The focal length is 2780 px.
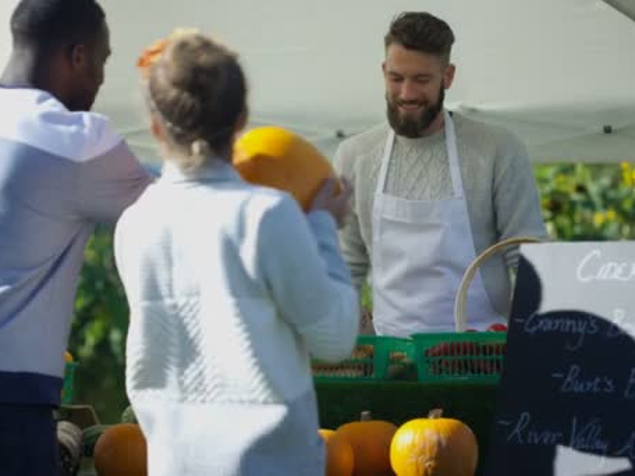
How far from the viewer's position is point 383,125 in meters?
9.07

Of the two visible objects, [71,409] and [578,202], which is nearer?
[71,409]

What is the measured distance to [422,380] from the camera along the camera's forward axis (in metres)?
6.63

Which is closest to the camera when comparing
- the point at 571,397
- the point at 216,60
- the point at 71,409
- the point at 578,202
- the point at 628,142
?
the point at 216,60

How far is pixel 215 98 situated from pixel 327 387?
2299mm

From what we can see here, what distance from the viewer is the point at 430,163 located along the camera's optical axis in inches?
342

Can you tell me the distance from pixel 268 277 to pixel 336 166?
4580 mm

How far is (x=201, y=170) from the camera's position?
4.79 meters

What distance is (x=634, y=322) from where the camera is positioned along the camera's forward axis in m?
5.68

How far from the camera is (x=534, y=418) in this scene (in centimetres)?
584

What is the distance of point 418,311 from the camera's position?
333 inches

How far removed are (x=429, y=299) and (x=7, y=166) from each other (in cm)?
330

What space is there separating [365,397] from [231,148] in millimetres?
2110

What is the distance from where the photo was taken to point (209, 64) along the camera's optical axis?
4671mm

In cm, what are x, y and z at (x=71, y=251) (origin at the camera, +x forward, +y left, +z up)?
(547, 48, -3)

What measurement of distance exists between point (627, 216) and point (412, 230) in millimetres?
11607

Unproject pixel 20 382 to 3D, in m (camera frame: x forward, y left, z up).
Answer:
(5.26, 0.56, -0.27)

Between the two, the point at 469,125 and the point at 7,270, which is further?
the point at 469,125

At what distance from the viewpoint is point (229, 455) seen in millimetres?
4686

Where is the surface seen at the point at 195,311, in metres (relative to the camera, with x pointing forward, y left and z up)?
(4.76, 0.21, -0.13)

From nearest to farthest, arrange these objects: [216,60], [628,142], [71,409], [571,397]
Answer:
1. [216,60]
2. [571,397]
3. [71,409]
4. [628,142]

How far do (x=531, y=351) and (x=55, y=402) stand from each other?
3.62 ft

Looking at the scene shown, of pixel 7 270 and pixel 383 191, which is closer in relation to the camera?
pixel 7 270
